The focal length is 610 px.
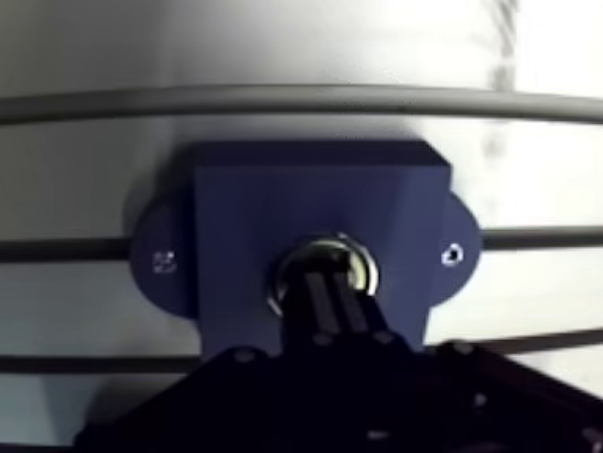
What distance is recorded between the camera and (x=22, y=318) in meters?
0.20

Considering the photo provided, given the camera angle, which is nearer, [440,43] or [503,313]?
[440,43]

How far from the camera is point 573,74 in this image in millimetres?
190

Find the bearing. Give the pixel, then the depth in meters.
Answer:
(360,257), 0.180 meters

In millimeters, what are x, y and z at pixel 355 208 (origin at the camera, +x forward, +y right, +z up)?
(176, 16, 5)

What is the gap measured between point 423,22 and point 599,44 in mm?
68

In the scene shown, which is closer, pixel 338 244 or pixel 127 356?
pixel 338 244

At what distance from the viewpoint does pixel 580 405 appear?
0.12 meters

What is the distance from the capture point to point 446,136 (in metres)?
0.19

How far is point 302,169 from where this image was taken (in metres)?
0.17

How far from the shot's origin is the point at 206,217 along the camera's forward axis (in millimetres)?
170

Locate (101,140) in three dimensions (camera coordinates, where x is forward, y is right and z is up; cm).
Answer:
(17.9, -6.2, 2.7)

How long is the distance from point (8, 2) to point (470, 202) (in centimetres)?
16.4

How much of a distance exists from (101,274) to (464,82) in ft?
0.45

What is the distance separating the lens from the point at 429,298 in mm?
194

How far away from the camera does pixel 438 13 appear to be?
0.577 ft

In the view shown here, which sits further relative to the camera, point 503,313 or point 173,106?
point 503,313

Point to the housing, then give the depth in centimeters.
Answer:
[247, 220], 17.2 centimeters

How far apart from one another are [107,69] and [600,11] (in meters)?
0.17
